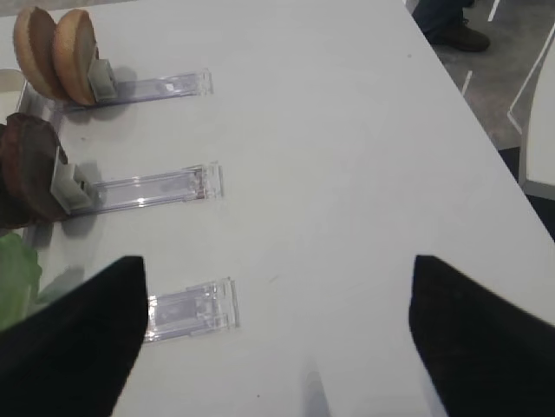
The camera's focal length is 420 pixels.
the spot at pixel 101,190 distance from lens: 0.372 metres
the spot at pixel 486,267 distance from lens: 0.333 metres
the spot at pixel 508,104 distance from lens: 1.521 metres
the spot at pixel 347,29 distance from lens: 0.528 metres
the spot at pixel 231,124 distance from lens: 0.428 metres
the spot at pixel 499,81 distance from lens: 1.600 metres
